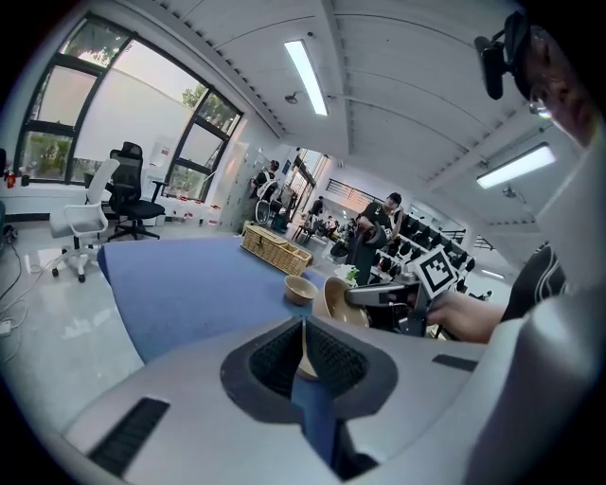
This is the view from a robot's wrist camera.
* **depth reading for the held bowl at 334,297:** 0.25 m.
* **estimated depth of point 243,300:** 0.33 m.
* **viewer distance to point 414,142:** 1.67 m.
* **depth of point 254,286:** 0.41 m.
